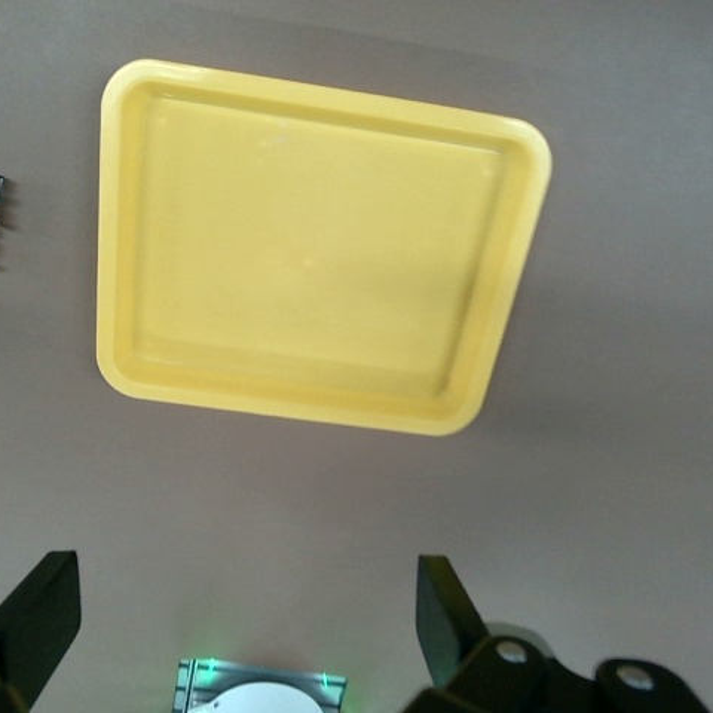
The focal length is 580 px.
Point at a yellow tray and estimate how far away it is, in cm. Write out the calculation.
Location: (321, 247)
Edge pixels: (99, 221), (517, 287)
Apparent span = sqrt((517 - 99)^2 + (287 - 221)^2) = 423 px
Real span ≈ 33.4 cm
Depth = focal length * real span / apparent span = 580 * 33.4 / 423 = 45.8 cm
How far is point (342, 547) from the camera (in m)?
0.594
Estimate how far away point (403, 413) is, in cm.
51.2
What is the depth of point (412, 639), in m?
0.644
